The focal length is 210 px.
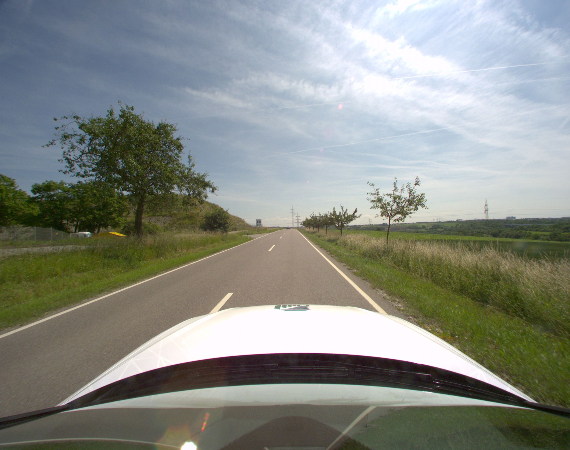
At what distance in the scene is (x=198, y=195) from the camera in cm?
1255

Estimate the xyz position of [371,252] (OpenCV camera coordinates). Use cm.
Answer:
(442, 155, 1151)

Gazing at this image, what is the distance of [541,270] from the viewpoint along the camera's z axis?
4.56 meters

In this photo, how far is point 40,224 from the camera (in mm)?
35432

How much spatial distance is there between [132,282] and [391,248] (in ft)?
34.2

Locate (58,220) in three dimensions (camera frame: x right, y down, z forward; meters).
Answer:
(-39.46, -0.47, 36.54)

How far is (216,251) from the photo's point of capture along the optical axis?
534 inches

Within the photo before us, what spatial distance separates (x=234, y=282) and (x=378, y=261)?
20.2 feet

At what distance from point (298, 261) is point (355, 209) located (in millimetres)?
16909

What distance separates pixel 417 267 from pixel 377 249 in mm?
3992

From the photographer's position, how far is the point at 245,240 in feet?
74.8

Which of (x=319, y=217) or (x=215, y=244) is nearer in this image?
(x=215, y=244)

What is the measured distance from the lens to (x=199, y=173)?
1485cm

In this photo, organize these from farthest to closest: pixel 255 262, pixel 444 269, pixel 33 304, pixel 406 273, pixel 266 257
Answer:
pixel 266 257, pixel 255 262, pixel 406 273, pixel 444 269, pixel 33 304

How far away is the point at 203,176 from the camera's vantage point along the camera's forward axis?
49.2 ft

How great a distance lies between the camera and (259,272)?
23.0ft

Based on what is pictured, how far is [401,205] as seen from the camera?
37.9ft

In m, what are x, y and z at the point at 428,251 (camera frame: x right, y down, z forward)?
(4.89, 0.96, 7.49)

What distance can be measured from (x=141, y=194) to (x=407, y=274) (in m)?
13.7

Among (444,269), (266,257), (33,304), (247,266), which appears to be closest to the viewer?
(33,304)

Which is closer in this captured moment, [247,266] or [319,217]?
[247,266]

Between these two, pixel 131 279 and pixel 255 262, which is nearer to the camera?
pixel 131 279

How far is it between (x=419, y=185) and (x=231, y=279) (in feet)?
34.0
